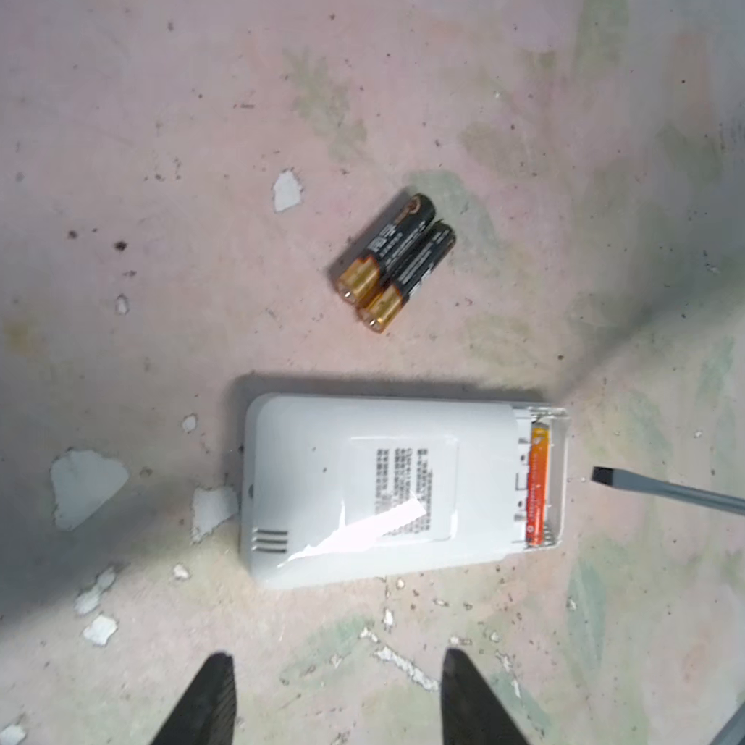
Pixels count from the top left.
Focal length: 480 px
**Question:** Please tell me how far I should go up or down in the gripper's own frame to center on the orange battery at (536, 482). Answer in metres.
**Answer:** For the arm to point straight at the orange battery at (536, 482), its up/down shift in gripper coordinates is 0.023 m down.

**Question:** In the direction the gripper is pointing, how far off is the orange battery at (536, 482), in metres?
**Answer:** 0.086 m more.

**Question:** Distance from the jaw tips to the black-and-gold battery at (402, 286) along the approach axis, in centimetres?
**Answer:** 9.7 cm ahead.

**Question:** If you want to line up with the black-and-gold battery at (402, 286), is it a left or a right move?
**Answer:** Pretty sure it's right.

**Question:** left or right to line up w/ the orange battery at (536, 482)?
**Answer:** Easy: right.

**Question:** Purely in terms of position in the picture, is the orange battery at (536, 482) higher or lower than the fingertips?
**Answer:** The orange battery at (536, 482) is higher in the picture.

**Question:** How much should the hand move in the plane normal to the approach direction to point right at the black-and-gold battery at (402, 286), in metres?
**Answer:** It's 0.025 m to the right and 0.044 m up.

